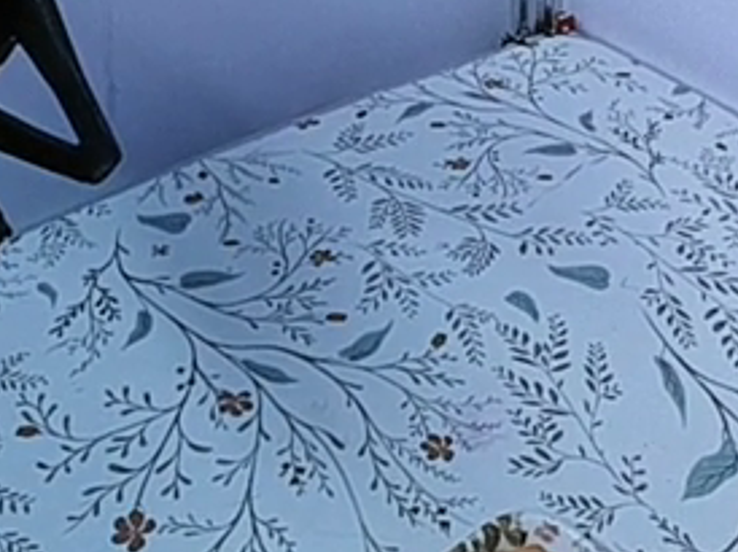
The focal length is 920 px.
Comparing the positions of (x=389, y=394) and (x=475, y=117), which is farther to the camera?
(x=475, y=117)

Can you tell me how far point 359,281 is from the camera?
0.452 metres

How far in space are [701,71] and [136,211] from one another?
404 mm

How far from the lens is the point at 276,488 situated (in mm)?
353

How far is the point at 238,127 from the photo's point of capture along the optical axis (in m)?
0.645

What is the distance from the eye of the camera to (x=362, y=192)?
20.23 inches

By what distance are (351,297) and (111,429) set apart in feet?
0.432

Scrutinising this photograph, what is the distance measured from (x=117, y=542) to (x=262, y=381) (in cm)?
10.0

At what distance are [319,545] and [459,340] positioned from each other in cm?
12.5

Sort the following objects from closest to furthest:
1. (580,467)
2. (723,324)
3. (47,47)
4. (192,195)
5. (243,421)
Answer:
(47,47) < (580,467) < (243,421) < (723,324) < (192,195)

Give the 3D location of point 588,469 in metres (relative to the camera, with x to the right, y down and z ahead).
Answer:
(0.089, 0.075, 0.355)

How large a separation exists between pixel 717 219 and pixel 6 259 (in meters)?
0.395

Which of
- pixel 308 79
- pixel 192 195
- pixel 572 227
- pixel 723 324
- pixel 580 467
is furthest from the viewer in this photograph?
pixel 308 79

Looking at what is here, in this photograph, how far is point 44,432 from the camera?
380 millimetres

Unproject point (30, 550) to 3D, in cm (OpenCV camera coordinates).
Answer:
(-13.2, 10.6, 33.0)

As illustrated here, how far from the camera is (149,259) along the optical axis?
47.6cm

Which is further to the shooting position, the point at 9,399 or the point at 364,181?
the point at 364,181

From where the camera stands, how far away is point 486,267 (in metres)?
0.458

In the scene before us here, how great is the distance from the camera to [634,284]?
0.444 meters

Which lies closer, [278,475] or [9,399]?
[278,475]

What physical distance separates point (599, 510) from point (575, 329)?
0.103 m

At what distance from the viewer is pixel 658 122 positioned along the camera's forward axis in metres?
0.567

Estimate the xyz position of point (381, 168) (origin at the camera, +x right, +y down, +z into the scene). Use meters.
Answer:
(0.007, -0.062, 0.533)
